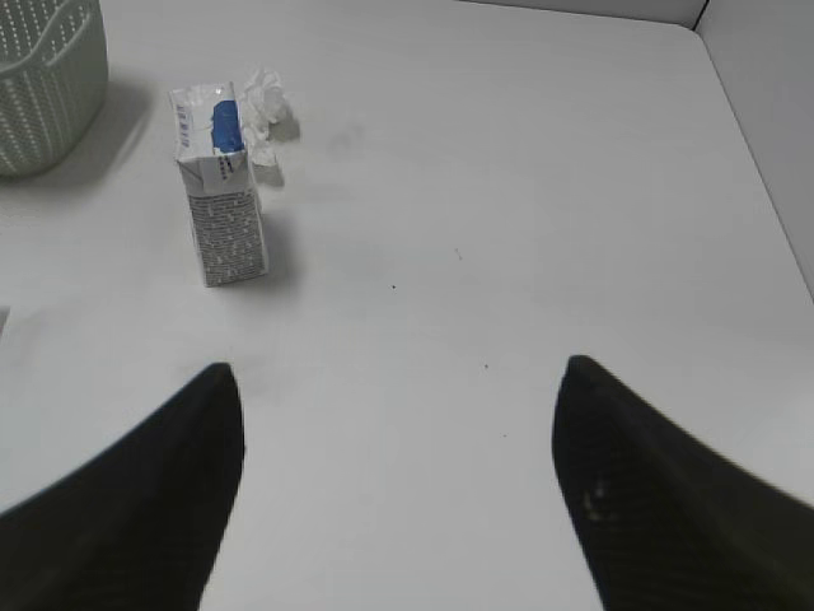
The lateral correction needed for the basket located at x=52, y=38 is to the left.
To line the gripper up with the basket located at x=52, y=38 in its own frame, it must move 4.9 cm up.
